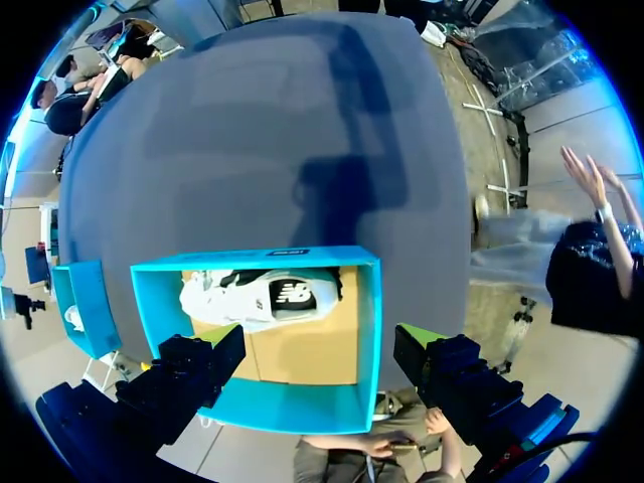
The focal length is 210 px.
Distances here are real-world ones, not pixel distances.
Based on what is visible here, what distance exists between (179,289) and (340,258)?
1.155ft

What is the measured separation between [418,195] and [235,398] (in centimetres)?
53.4

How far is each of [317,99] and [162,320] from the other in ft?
1.680

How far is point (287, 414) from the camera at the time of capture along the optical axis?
300 mm

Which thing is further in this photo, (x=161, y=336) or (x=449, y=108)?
(x=449, y=108)

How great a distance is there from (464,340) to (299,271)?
0.233m

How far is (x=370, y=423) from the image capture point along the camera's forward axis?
0.802ft

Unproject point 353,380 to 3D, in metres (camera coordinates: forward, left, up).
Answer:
(0.378, -0.070, -0.282)

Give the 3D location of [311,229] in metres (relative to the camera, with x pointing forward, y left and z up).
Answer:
(0.363, 0.015, 0.028)

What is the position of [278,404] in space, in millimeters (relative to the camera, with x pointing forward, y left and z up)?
(328, 83, -309)

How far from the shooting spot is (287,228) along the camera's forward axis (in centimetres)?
36.4

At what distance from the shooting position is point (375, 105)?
1.102 ft

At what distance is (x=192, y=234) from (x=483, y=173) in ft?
5.096

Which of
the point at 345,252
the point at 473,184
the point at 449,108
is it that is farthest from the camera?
the point at 473,184

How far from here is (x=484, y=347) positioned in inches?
45.31

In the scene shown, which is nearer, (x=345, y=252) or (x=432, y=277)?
(x=345, y=252)

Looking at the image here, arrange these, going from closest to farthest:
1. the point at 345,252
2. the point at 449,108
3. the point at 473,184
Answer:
the point at 345,252, the point at 449,108, the point at 473,184

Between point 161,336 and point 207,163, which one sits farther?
point 207,163

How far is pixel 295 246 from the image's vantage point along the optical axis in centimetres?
36.4

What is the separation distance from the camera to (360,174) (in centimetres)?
35.0

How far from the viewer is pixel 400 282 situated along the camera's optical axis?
1.195 feet

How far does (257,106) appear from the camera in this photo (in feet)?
1.134

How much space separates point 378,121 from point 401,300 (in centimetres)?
33.9
